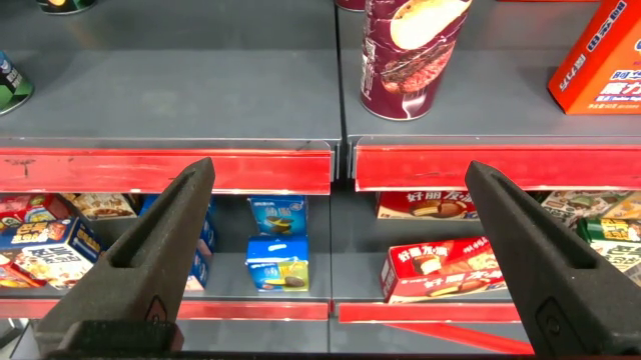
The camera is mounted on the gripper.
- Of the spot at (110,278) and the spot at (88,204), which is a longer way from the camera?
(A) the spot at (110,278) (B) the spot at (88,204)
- B
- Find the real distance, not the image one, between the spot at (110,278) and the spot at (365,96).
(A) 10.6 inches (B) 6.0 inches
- A
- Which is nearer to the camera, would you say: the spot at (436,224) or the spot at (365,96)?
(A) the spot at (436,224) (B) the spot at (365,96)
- B
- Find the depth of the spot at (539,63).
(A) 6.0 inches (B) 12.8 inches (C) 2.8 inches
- B
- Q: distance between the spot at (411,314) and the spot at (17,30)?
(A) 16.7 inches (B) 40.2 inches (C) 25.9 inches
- C
